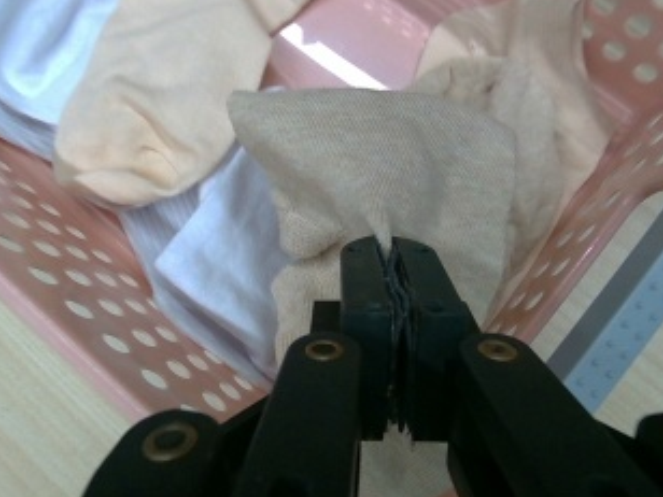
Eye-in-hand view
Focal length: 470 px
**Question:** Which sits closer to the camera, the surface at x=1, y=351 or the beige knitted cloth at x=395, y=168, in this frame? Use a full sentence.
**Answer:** Measured from the camera, the closer of the surface at x=1, y=351 and the beige knitted cloth at x=395, y=168 is the beige knitted cloth at x=395, y=168.

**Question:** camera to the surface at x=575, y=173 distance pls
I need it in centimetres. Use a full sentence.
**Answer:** The surface at x=575, y=173 is at a depth of 19.1 centimetres.

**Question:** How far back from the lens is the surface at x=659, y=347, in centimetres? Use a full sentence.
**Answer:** The distance from the camera to the surface at x=659, y=347 is 18.8 centimetres.

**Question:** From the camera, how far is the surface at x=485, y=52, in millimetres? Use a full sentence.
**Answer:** From the lens, the surface at x=485, y=52 is about 198 millimetres away.

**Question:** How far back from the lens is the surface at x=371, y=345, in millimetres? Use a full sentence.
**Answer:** Seen from the camera, the surface at x=371, y=345 lies at a depth of 80 millimetres.

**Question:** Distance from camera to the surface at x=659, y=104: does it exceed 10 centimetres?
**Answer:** Yep.

